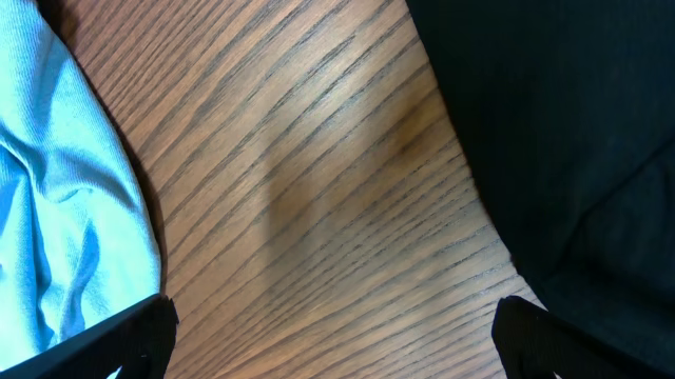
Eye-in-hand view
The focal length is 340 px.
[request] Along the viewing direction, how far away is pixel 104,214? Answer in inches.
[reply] 6.8 inches
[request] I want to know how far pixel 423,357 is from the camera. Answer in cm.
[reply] 17.3 centimeters
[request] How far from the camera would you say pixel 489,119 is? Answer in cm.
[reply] 13.6 centimeters
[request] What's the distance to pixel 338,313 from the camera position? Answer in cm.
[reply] 17.3 centimeters
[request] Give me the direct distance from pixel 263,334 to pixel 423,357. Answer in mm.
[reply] 85 millimeters
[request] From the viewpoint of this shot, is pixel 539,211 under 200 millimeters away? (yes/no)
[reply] yes
